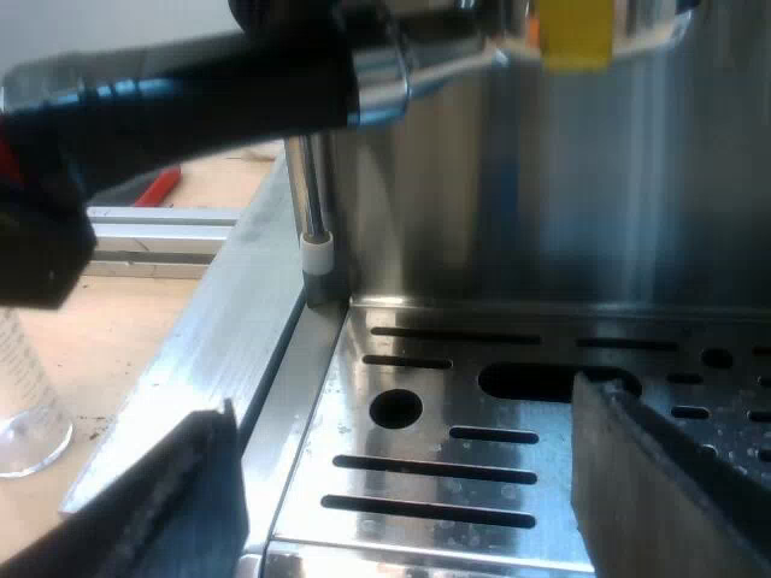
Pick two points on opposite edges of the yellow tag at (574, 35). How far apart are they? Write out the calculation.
Physical size ≈ 1.6 cm
Opposite edges: (539, 35), (612, 35)
Apparent size = 612 - 539 = 73 px
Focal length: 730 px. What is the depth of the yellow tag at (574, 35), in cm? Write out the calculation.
Depth = focal length · physical size / apparent size = 730 · 1.6 / 73 = 16.0 cm
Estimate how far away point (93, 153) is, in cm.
15.1
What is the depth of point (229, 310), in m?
0.325
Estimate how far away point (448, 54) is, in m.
0.184
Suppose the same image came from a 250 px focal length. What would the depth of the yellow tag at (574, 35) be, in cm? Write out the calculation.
Depth = focal length · physical size / apparent size = 250 · 1.6 / 73 = 5.5 cm
